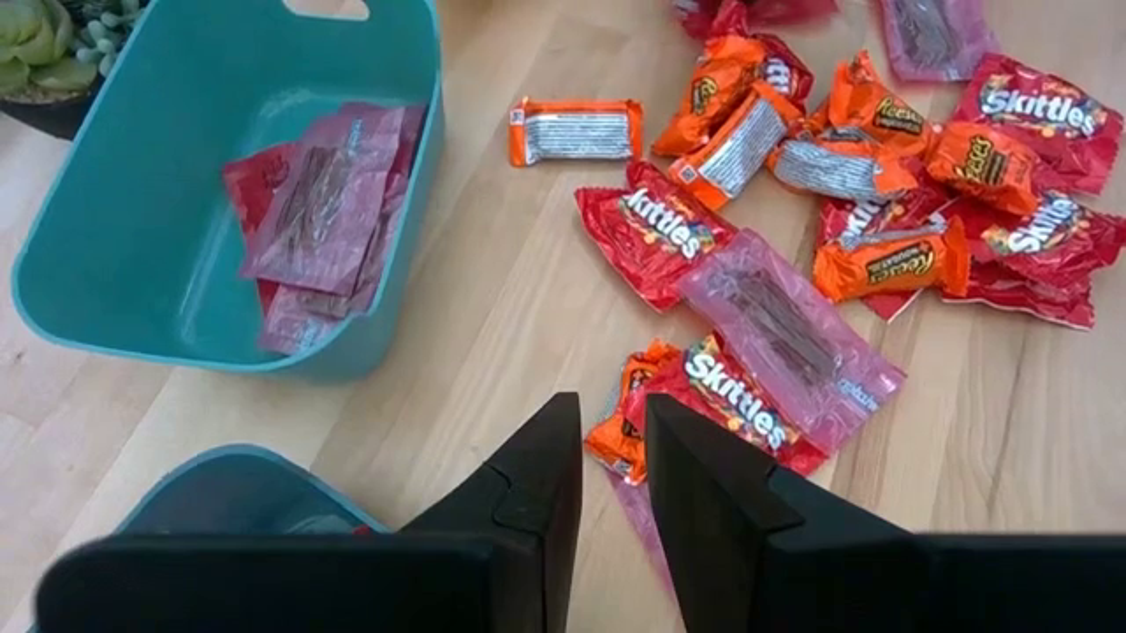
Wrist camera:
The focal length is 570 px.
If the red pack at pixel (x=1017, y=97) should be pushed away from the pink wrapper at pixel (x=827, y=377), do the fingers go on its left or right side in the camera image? left
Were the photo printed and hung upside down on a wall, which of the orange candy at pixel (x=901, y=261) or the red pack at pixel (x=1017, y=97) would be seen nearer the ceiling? the orange candy
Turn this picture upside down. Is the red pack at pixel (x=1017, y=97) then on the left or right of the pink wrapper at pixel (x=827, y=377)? left
